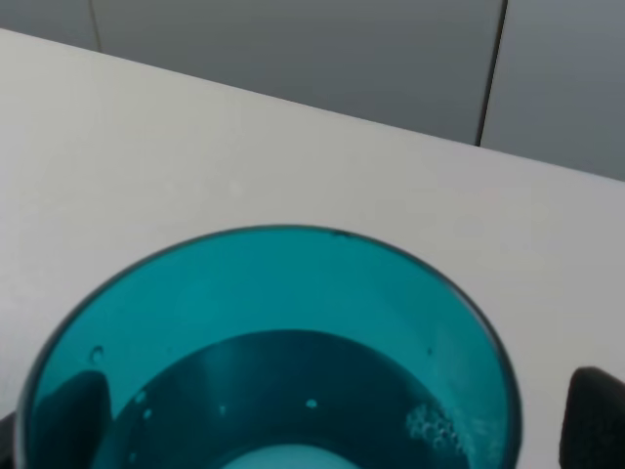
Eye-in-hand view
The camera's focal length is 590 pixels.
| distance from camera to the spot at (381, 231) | 0.264 m |
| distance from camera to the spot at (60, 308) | 0.225 m |
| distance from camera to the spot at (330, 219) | 0.269 m |
